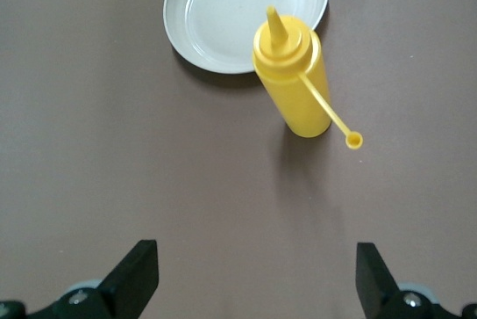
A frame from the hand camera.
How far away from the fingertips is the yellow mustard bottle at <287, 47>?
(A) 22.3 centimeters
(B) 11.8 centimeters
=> (B) 11.8 centimeters
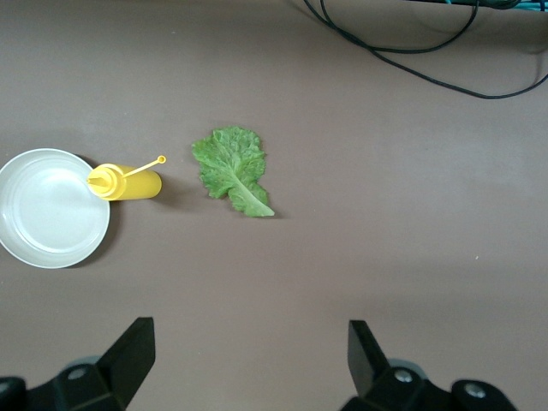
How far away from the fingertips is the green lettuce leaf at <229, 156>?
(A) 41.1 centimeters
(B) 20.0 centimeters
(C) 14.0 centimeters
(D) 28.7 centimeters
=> (A) 41.1 centimeters
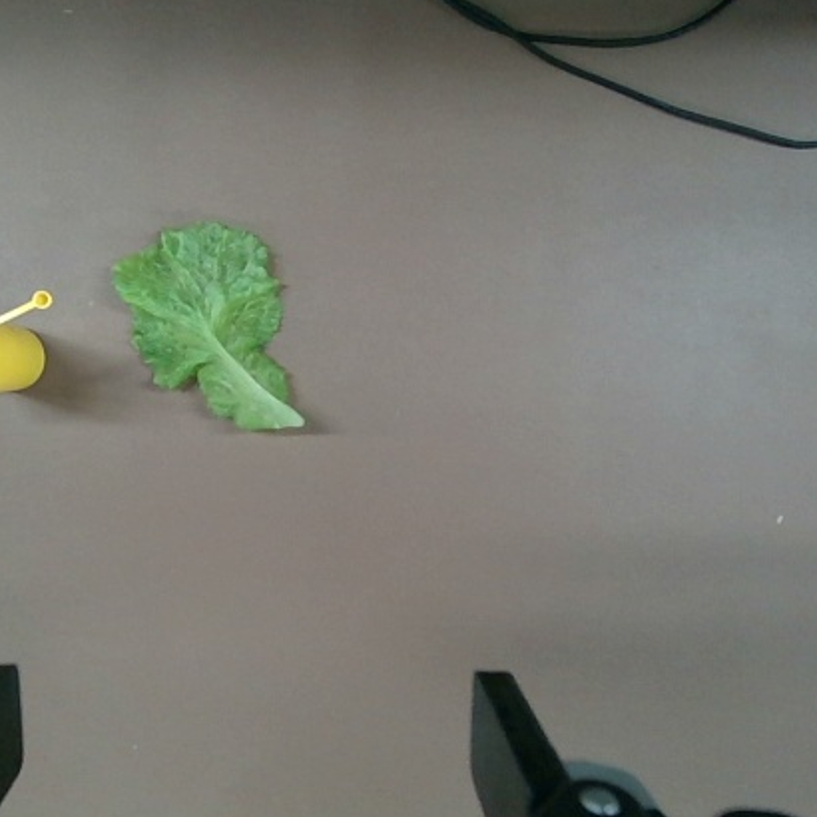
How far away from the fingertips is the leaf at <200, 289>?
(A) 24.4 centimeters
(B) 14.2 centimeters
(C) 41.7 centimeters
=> (C) 41.7 centimeters
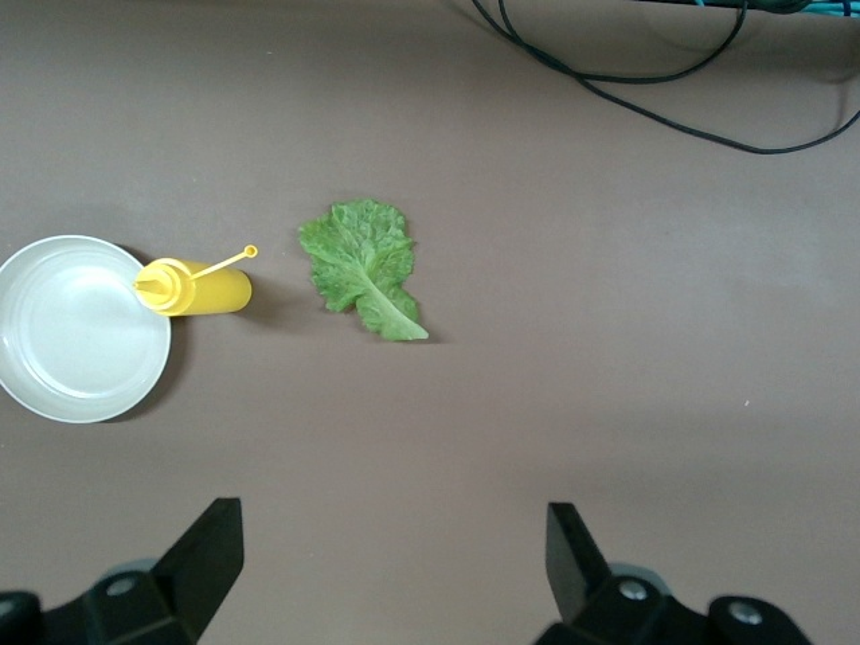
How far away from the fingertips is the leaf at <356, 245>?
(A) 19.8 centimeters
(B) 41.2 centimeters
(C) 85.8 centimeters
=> (B) 41.2 centimeters
